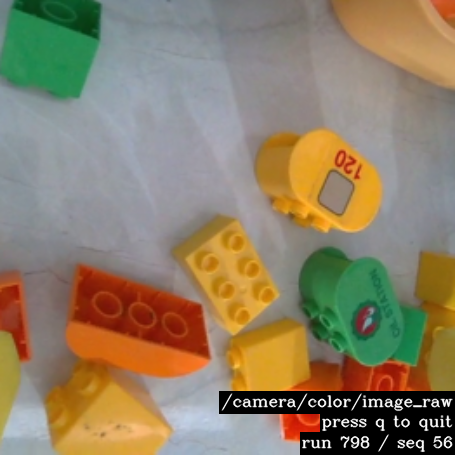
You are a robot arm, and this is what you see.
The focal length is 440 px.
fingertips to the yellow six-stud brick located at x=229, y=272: 114 mm.
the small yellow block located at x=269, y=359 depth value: 225 mm.
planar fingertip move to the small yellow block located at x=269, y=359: 25 mm right, 105 mm down.
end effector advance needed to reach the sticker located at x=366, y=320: 109 mm.
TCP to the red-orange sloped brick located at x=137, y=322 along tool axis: 78 mm.
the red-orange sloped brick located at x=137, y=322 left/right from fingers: 36 mm left.
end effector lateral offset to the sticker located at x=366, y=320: 77 mm right.
